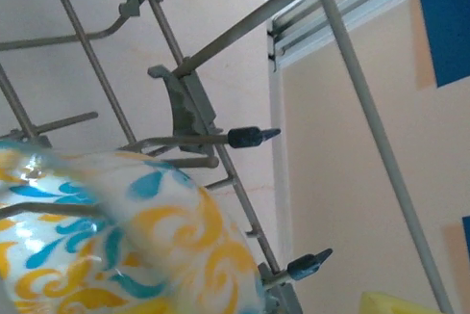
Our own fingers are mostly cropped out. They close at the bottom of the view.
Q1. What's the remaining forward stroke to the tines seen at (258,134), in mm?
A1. Approximately 79 millimetres

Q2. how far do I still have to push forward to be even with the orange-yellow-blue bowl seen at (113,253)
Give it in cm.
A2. Approximately 6.0 centimetres

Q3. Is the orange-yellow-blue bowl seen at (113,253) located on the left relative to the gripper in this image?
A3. Yes

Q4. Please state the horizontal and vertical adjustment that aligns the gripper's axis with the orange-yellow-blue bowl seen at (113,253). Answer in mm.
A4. Left: 71 millimetres, down: 30 millimetres

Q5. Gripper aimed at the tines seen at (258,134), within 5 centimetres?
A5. Yes

